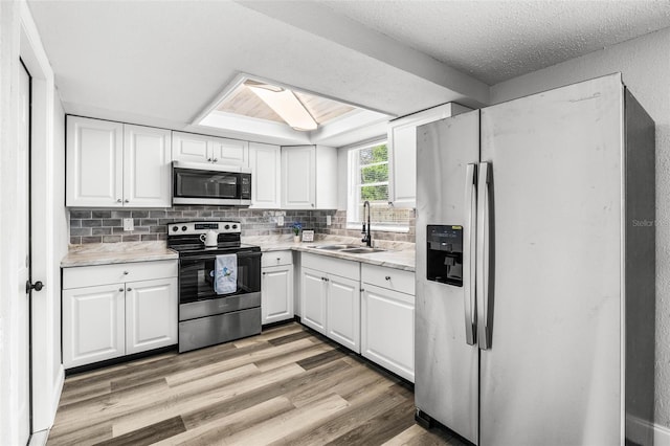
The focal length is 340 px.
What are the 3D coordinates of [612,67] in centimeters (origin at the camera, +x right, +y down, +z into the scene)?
(163, -91, 199)

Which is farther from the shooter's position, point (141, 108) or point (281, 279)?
point (281, 279)

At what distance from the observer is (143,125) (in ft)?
10.3

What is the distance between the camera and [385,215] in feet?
11.9

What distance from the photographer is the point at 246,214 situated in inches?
159

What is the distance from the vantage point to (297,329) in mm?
3605

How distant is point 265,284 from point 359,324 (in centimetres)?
121

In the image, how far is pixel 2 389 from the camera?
100cm

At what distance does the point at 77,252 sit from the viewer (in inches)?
119

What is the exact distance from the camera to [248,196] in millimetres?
3607

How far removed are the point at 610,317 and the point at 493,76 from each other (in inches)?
71.8

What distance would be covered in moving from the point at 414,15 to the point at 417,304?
155 centimetres

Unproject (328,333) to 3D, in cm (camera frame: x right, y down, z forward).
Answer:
(-6, 104, 321)

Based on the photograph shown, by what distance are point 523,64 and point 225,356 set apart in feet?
10.4

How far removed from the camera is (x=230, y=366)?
8.96ft

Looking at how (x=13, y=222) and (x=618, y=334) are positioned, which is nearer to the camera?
(x=13, y=222)

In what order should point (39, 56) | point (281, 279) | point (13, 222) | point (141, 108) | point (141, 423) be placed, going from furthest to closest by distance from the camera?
point (281, 279) > point (141, 108) > point (141, 423) > point (39, 56) > point (13, 222)

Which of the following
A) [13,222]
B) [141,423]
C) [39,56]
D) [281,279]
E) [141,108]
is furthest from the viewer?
[281,279]

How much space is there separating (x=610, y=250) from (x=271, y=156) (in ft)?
10.9

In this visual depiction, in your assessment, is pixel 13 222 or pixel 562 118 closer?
pixel 13 222

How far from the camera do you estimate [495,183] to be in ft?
5.29

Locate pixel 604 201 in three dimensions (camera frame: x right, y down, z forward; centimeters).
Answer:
(103, -8, 130)

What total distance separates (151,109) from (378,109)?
1.81 metres
